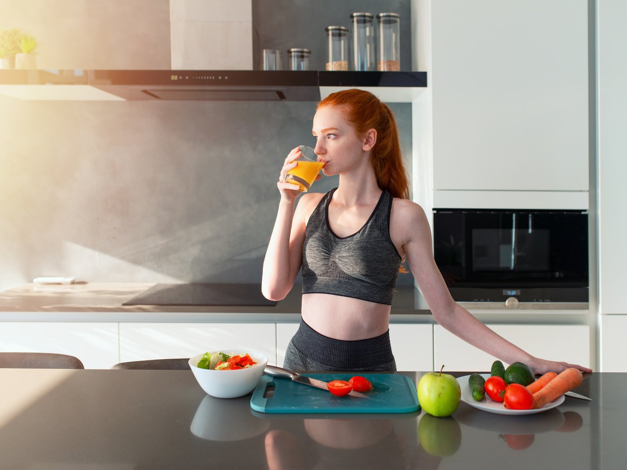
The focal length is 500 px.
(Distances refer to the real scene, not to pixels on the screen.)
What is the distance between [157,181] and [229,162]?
1.36ft

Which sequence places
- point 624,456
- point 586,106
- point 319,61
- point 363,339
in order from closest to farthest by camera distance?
1. point 624,456
2. point 363,339
3. point 586,106
4. point 319,61

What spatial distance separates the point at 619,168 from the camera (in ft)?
6.90

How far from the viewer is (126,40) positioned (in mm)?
2729

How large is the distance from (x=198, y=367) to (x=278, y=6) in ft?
7.50

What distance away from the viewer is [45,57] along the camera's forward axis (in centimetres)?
274

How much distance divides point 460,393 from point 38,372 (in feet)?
3.10

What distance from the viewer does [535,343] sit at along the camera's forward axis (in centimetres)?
211

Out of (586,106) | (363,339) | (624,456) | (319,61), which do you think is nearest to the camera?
(624,456)

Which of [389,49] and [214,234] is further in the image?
[214,234]

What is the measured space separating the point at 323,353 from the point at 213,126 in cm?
177

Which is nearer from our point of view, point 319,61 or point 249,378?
point 249,378

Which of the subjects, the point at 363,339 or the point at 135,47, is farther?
the point at 135,47

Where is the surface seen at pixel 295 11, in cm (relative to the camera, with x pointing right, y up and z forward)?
(-10, 121, 270)

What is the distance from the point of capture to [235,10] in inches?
93.4

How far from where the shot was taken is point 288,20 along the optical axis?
2.70 m

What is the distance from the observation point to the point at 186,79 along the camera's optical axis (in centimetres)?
223

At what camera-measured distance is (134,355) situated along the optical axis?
2151mm

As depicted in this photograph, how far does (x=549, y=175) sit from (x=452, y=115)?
0.49 metres

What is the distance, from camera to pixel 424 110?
2.27m

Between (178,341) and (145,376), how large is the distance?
3.45ft

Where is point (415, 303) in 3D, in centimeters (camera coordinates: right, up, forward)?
(45, -30, 218)

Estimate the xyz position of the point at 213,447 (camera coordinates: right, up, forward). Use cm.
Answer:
(-16, -33, 78)
